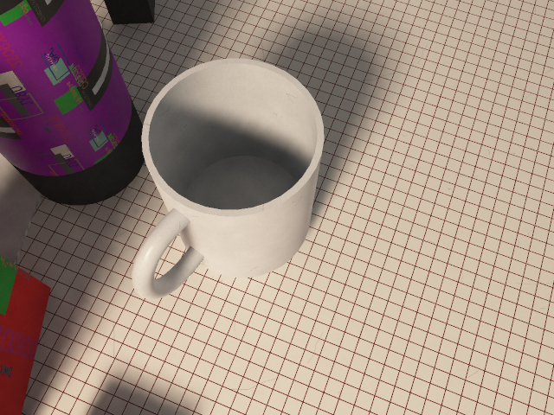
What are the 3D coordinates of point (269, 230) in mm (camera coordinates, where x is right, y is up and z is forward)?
(-3, -10, 244)

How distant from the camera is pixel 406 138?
1.121 ft

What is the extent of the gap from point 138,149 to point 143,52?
8.7 centimetres

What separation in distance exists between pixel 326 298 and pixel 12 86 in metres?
0.19

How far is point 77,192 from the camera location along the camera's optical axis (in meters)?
0.30

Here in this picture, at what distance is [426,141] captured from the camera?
13.43 inches

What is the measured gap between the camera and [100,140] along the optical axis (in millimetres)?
275

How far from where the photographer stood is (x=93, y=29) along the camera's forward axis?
0.23 meters

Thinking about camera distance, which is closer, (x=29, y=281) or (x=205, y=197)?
(x=29, y=281)

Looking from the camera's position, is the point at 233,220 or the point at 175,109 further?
the point at 175,109

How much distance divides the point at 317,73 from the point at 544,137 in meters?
0.15

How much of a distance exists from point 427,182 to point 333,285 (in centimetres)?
8.8

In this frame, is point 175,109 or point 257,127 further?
point 257,127

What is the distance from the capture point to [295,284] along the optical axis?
0.30 metres

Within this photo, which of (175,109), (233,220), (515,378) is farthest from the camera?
(515,378)

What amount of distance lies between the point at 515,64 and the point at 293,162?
0.18 meters

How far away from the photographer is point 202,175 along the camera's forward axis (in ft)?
1.07

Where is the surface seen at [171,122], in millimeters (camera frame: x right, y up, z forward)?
(-51, 41, 261)

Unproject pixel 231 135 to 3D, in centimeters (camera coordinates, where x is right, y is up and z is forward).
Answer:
(-2.6, 4.1, 30.8)

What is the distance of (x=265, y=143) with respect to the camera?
1.029 feet

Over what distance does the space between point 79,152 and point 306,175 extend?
0.398 ft

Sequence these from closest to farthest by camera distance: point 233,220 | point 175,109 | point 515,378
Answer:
point 233,220 < point 175,109 < point 515,378

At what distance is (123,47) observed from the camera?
0.37 meters
